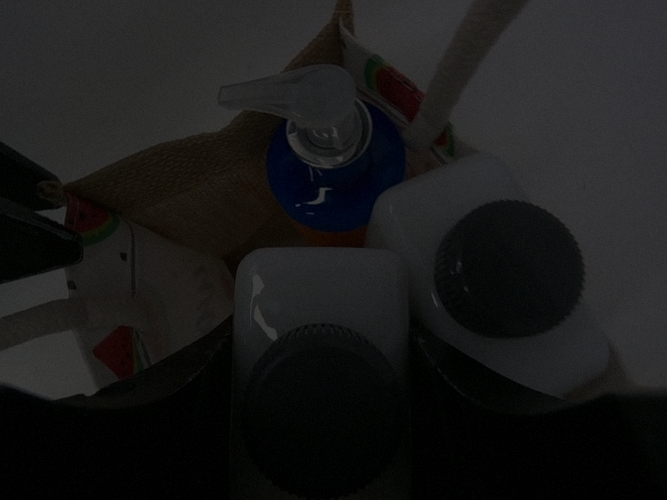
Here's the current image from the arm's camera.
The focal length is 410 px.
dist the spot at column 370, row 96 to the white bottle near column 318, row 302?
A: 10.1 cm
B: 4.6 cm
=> A: 10.1 cm
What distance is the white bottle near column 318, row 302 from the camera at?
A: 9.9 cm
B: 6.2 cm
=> A: 9.9 cm
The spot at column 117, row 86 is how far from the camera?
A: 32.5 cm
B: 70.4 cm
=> A: 32.5 cm
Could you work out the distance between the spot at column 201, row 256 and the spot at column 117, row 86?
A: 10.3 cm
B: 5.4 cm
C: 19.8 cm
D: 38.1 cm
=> C: 19.8 cm
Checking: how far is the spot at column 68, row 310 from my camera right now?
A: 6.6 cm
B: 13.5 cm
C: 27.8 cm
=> B: 13.5 cm
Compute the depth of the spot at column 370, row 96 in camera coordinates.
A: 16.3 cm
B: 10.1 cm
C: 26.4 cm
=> A: 16.3 cm
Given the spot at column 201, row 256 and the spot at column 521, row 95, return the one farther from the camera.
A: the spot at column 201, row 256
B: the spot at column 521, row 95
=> B: the spot at column 521, row 95
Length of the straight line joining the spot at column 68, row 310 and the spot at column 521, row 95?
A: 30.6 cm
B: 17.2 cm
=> A: 30.6 cm
